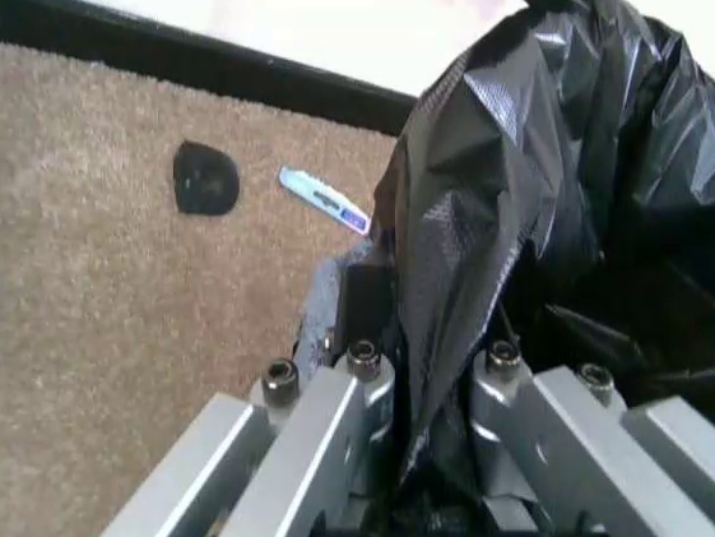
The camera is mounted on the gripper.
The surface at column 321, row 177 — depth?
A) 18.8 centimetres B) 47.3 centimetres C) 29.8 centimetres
B
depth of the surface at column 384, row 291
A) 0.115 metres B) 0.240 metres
A
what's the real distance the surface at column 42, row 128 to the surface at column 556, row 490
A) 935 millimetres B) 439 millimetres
B
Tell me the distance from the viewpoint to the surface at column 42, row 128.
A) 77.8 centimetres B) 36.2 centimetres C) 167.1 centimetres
B
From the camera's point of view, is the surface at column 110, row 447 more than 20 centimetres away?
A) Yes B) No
A
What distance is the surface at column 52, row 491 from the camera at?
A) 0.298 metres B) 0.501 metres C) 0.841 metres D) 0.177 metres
A
